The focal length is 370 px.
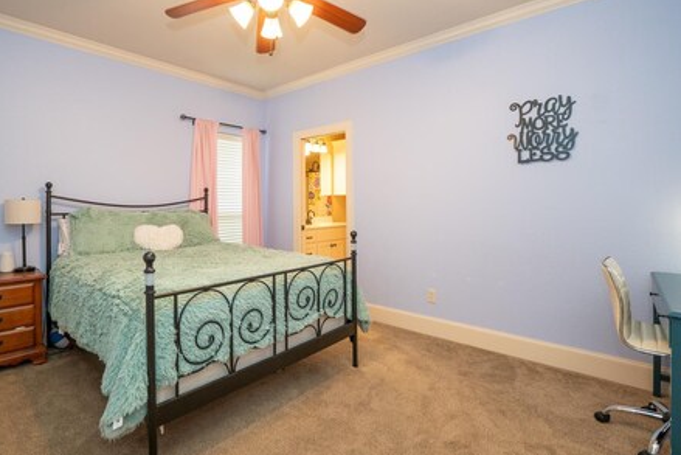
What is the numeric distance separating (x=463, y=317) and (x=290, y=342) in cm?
182

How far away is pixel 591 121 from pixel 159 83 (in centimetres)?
414

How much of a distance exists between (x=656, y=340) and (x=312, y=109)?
12.3ft

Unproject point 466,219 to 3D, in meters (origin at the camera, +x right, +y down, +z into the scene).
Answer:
(1.12, -0.09, 3.60)

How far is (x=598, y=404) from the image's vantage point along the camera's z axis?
8.85ft

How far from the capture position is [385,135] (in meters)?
4.05

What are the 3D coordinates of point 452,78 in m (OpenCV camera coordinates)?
(1.03, -1.42, 3.58)

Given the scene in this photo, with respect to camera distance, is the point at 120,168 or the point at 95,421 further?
the point at 120,168

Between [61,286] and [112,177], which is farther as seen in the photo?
[112,177]

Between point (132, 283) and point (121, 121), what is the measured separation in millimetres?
2392

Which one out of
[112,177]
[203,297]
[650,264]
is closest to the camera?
[203,297]

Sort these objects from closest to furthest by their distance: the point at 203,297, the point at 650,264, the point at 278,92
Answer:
1. the point at 203,297
2. the point at 650,264
3. the point at 278,92

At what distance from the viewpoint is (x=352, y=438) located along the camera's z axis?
7.15ft

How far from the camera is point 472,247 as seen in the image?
3.59 m

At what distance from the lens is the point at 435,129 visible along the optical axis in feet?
12.2

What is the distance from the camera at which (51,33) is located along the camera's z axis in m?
3.02

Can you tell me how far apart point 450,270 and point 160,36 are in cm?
355

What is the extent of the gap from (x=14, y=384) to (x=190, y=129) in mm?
2963

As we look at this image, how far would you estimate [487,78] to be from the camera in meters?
3.40

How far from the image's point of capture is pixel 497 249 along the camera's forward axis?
3467 mm

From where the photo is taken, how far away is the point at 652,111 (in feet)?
9.20

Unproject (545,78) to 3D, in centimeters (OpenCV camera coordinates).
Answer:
(162, -122, 316)

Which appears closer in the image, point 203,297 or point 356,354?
point 203,297
